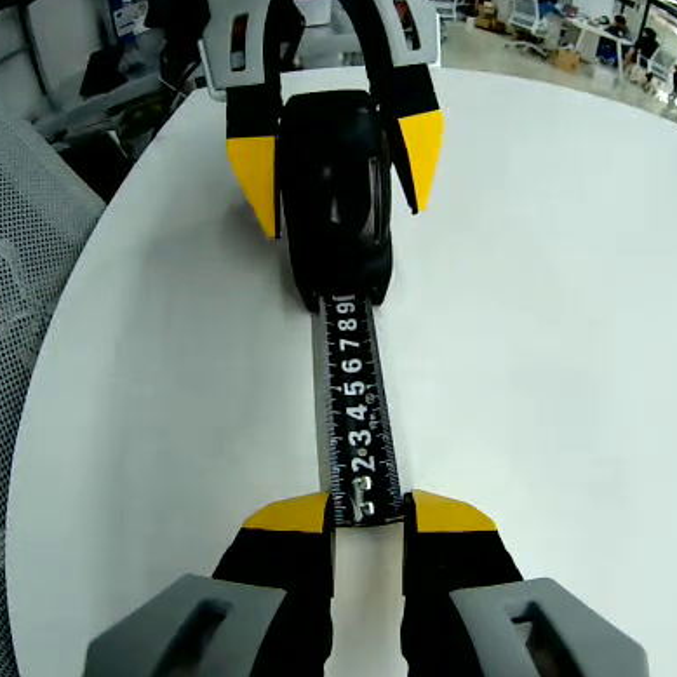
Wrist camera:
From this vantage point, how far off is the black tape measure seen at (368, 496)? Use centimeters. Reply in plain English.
The range from the camera to the black tape measure seen at (368, 496) is 11.5 cm.
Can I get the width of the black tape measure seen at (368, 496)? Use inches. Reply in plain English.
The black tape measure seen at (368, 496) measures 0.9 in across.
